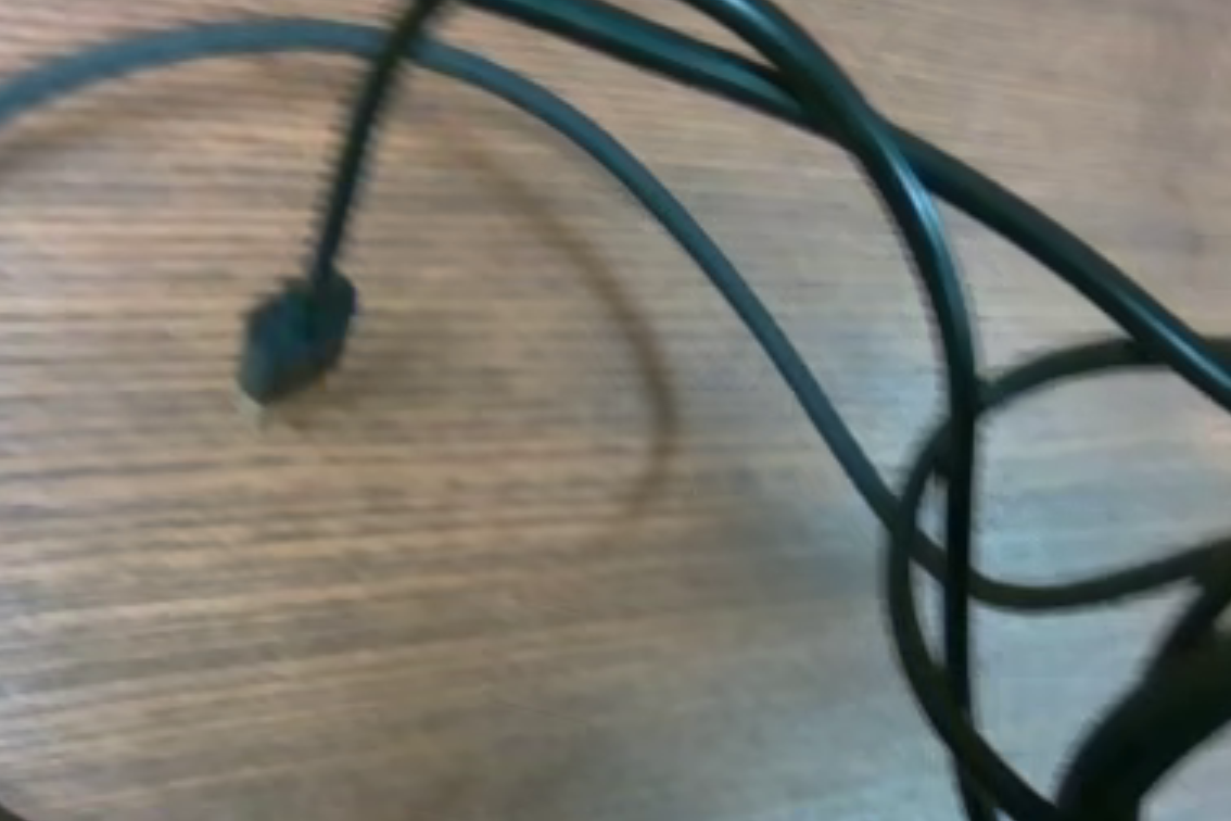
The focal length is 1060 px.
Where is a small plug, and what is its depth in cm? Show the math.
Position in the image: (294, 327)
Endpoints: (239, 379), (354, 293)
Apparent size = √((354 - 239)² + (379 - 293)²) = 144 px
True size ≈ 2.1 cm
Distance from the camera = focal length × true size / apparent size = 1060 × 2.1 / 144 = 15.5 cm
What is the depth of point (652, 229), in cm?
18.2
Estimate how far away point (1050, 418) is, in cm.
22.4
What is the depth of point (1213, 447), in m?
0.25
